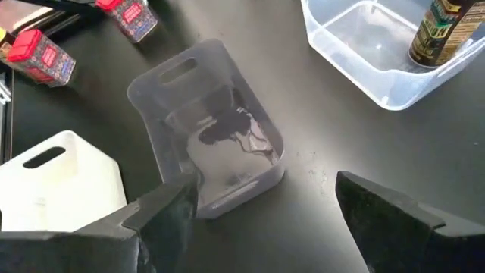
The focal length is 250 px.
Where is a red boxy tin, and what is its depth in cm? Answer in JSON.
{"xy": [44, 61], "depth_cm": 45.0}
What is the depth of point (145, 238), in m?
0.06
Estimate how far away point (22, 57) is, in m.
0.43
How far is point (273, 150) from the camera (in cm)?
32.1
